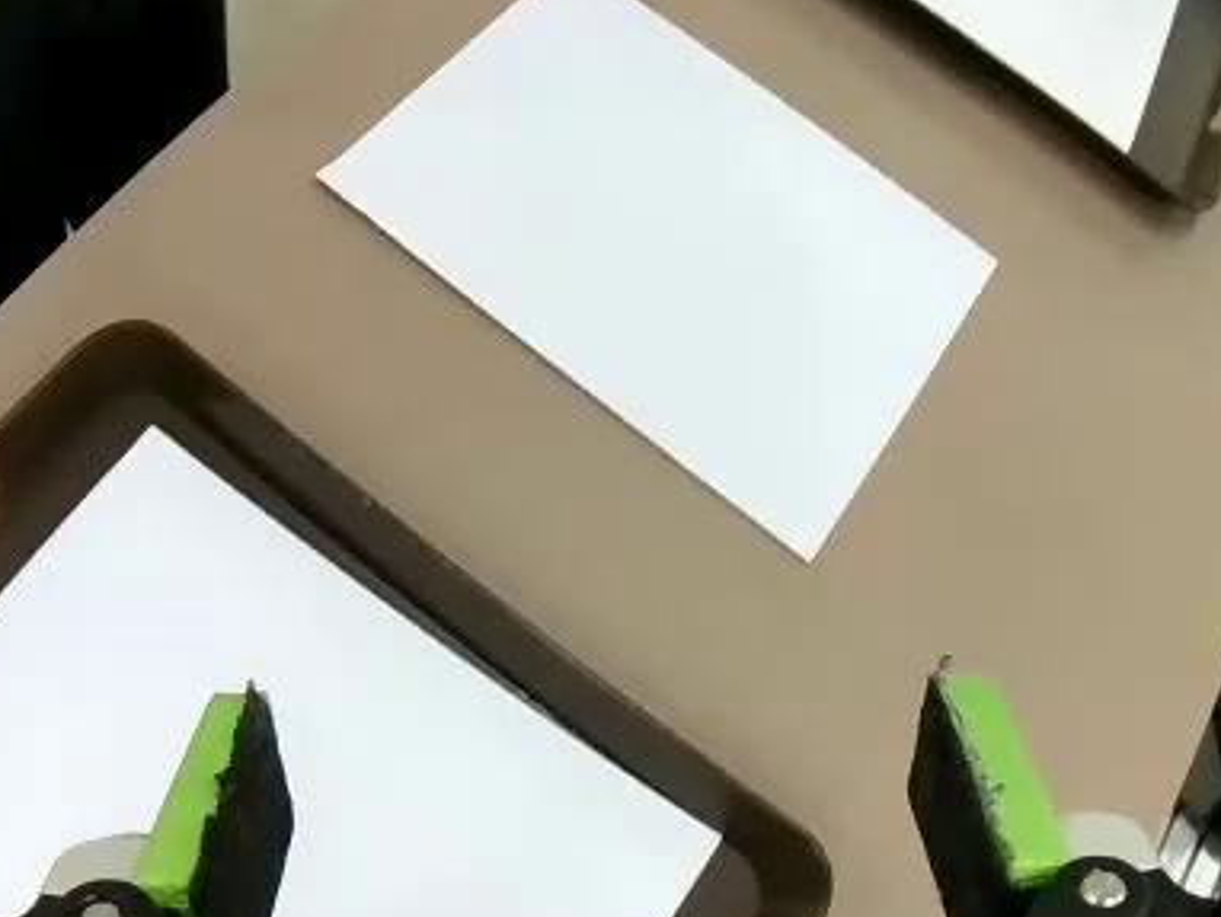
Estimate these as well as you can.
The depth of the paper at (624,199) is 57 cm.
The estimated length of the paper at (624,199) is 29 cm.
